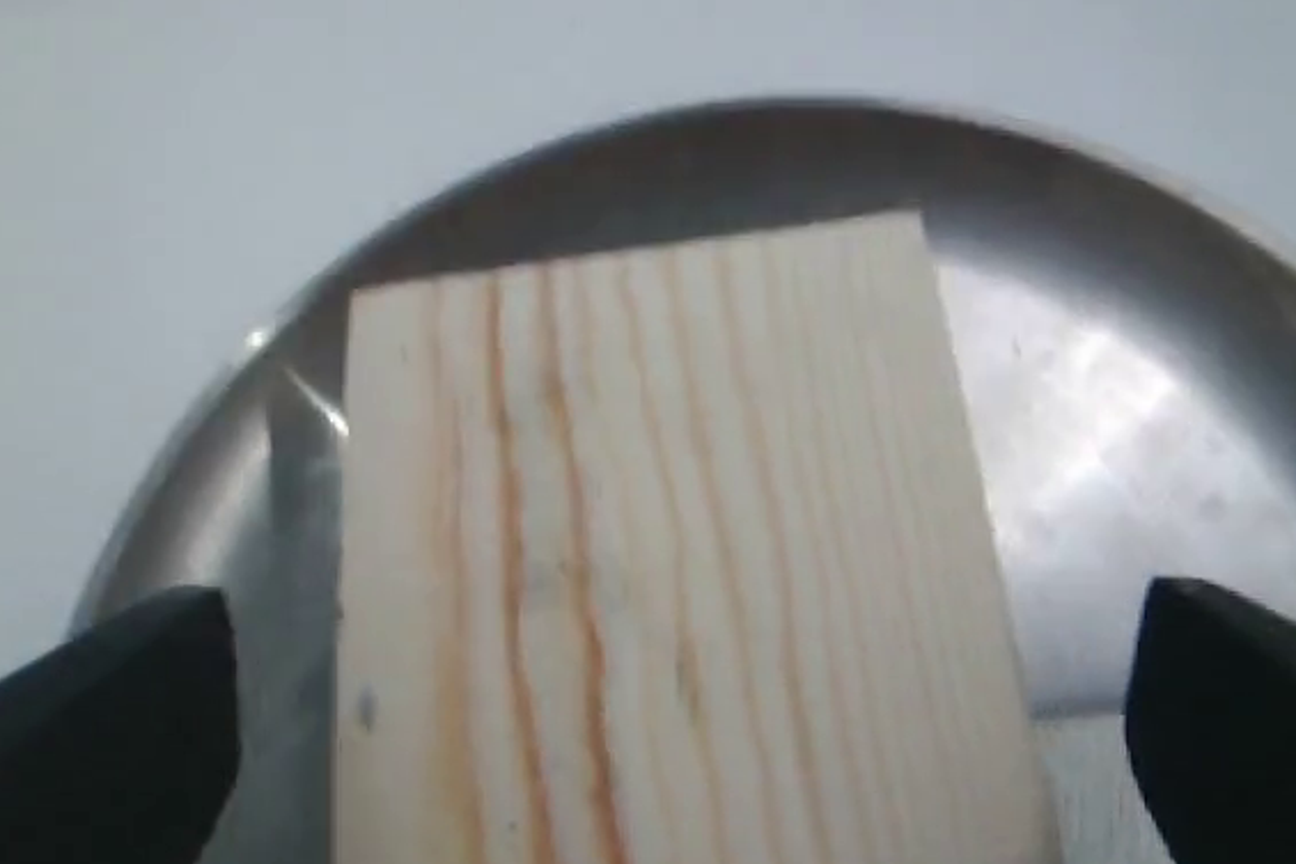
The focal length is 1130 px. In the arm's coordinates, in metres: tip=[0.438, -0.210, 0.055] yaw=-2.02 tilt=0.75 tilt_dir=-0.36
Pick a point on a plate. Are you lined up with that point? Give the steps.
Plate: at (1187, 411)
Where the gripper would land, going straight down: (698, 723)
Offset right in the image ≈ 0.088 m
Offset up in the image ≈ 0.066 m
Image right, in the arm's axes = (cos(yaw), sin(yaw)) = (cos(-2.02), sin(-2.02)) = (-0.434, -0.901)
Image up, in the arm's axes = (-sin(yaw), cos(yaw)) = (0.901, -0.434)
Move = offset right × image right + offset up × image up = 0.088 × (-0.434, -0.901) + 0.066 × (0.901, -0.434) = (0.021, -0.108) m
Goal = tip + move = (0.438, -0.210) + (0.021, -0.108) = (0.459, -0.318) m
Length of the move = √(0.021² + (-0.108)²) = 0.110 m
Lined up (within 0.02 m)? 0.110 ≥ 0.02, so no
